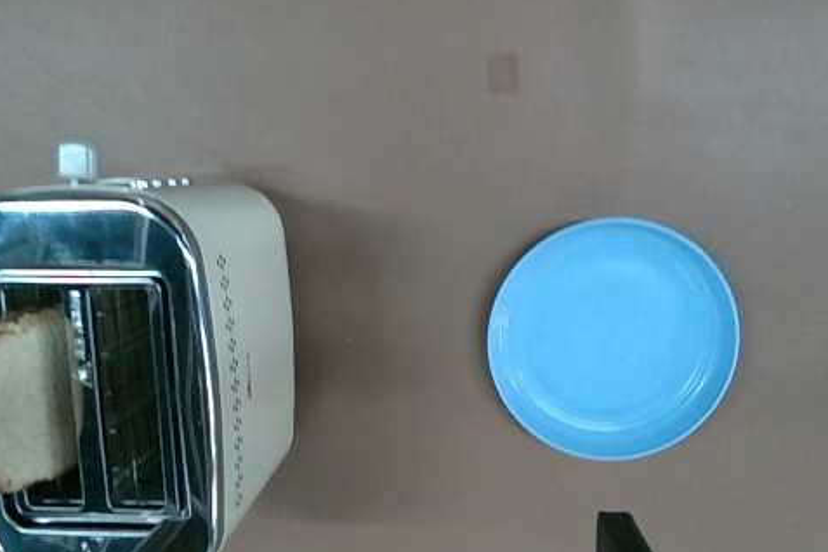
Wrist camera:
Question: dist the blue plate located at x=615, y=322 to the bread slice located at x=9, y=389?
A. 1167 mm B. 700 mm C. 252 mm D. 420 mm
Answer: D.

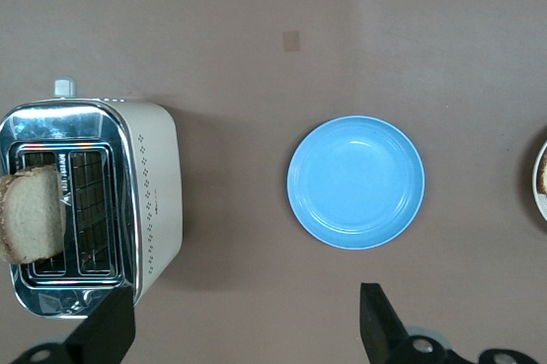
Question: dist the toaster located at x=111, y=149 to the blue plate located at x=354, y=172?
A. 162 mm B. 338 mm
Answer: B.

